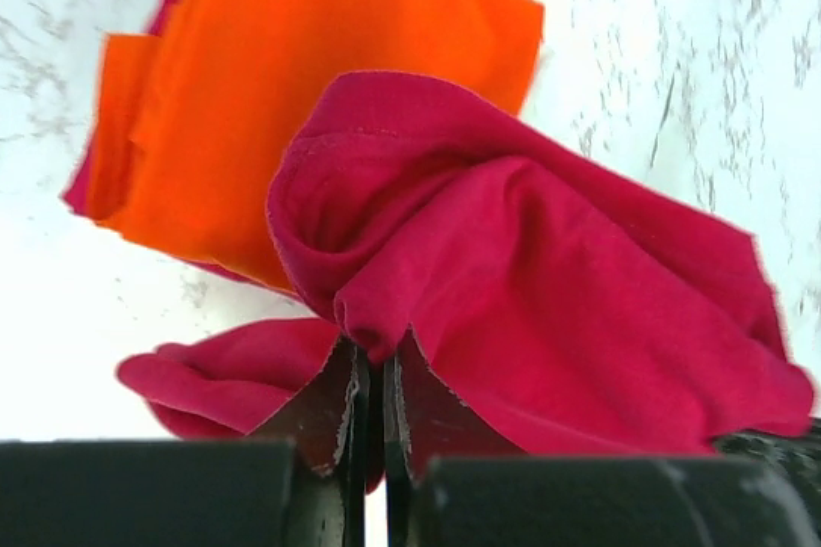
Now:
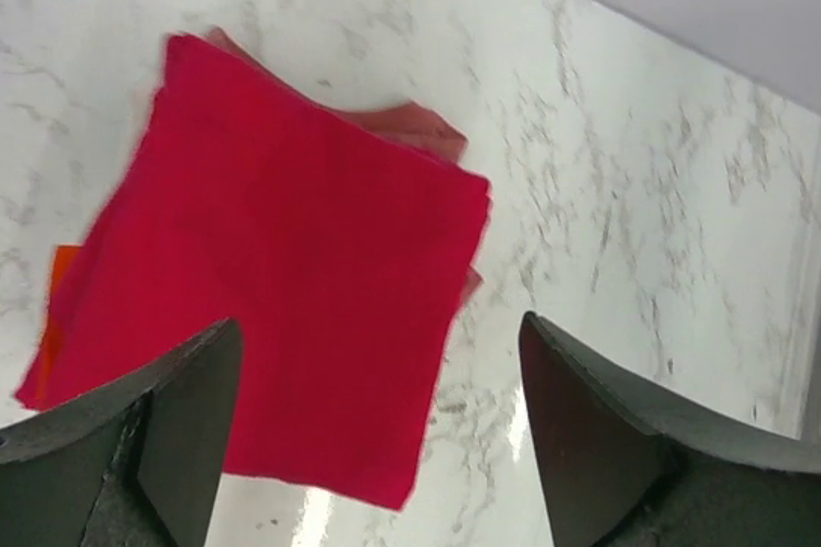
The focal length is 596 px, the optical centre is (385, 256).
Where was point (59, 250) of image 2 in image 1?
[114, 40]
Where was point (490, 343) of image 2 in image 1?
hidden
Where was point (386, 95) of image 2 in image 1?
out of view
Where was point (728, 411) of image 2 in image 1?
[775, 303]
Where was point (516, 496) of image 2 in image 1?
hidden
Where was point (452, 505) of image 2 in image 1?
hidden
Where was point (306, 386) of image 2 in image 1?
hidden
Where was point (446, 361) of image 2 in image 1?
hidden
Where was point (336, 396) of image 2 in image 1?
hidden
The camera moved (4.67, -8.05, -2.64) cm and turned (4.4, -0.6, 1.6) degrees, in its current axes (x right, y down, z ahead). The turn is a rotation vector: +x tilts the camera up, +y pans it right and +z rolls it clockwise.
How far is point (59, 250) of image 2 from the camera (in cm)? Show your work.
Same point in image 1: (114, 40)
Lens distortion: small
Corrected for the turn = (114, 40) rotated by (-4.4, 0.6, -1.6) degrees = (123, 99)
Disparity in y = 99 − 250 = -151 px
Pixels from centre = 99 − 256 = -157 px
Depth = (focal length × move down − pixels from centre × move ahead) ÷ disparity = (596 × (-8.05) − (-157) × (-2.64)) ÷ (-151) = (-4797.8 − 414.48) ÷ (-151) = -5212.28 ÷ (-151) = 34.5 cm
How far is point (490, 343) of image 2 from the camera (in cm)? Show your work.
Same point in image 1: hidden, so can't triangulate
Estimated depth ≈ 52.5 cm
